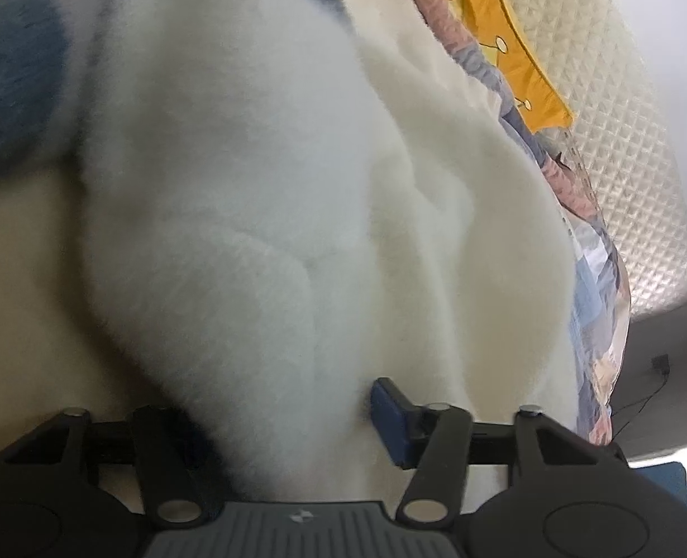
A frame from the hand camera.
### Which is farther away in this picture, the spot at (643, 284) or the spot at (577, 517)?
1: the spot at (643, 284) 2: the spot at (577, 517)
1

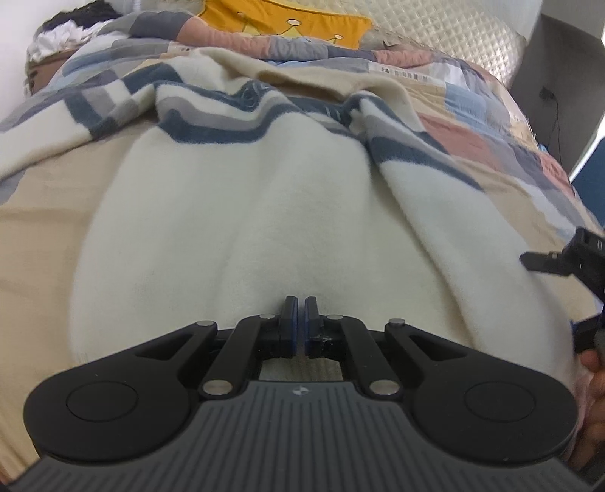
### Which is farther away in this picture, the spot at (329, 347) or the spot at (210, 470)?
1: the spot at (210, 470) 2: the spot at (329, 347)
2

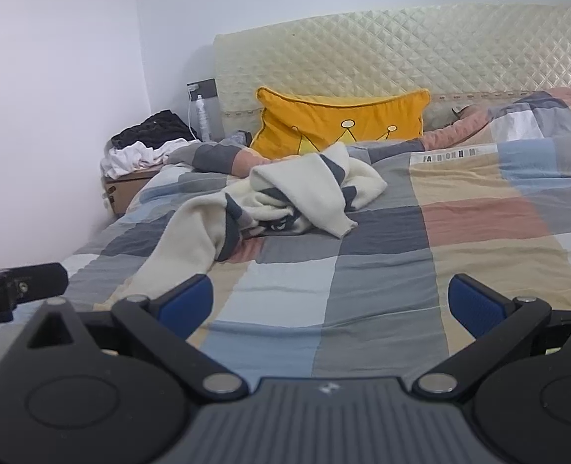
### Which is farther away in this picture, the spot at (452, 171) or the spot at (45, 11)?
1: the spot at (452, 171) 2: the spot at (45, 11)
2

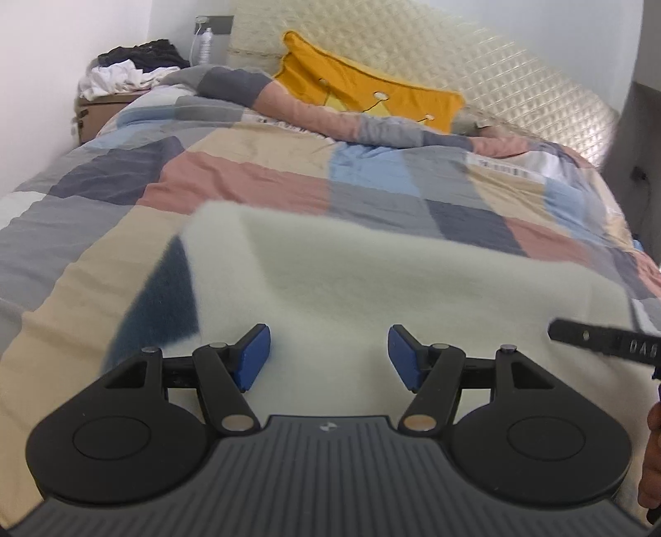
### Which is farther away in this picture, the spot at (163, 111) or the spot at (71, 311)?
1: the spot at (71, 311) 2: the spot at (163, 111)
2

